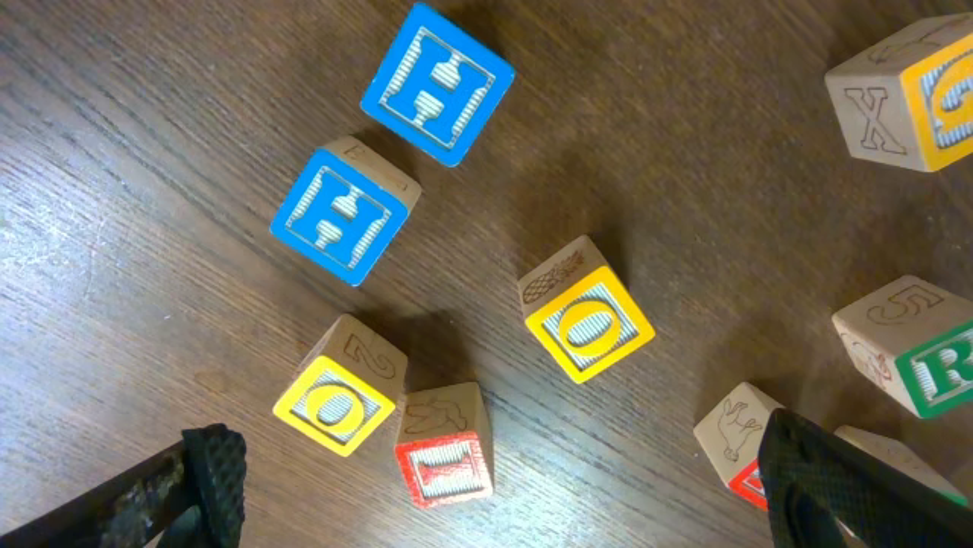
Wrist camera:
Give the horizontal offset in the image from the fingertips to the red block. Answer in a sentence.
The left-right offset of the red block with respect to the end effector is 9.2 cm to the right.
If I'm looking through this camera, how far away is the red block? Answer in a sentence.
The z-distance from the camera to the red block is 17.9 cm.
